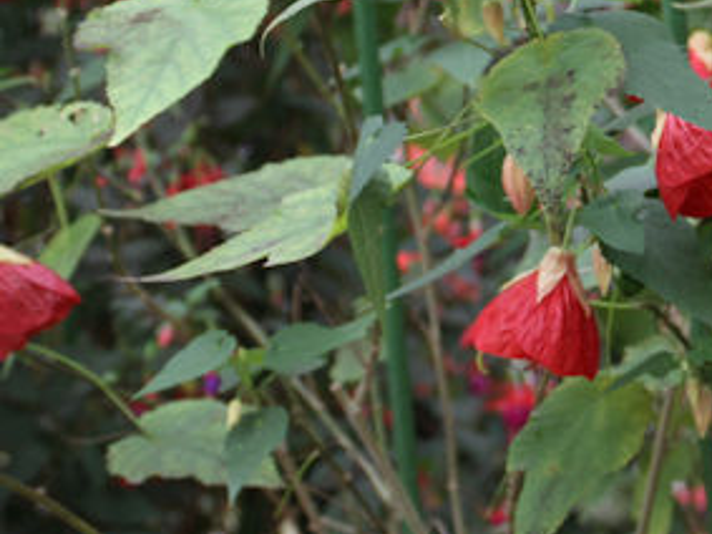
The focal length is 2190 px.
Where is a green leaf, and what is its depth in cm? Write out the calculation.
Location: (262, 215)
Endpoints: (149, 278), (348, 185)
Size in the image = √((348 − 149)² + (278 − 185)²) = 220 px
Actual size ≈ 7.9 cm
Depth = focal length × actual size / size in the image = 2190 × 7.9 / 220 = 78.6 cm
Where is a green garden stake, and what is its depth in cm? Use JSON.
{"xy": [386, 245], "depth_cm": 90.5}
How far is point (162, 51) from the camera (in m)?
0.781
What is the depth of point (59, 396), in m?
1.194
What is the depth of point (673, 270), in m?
0.738
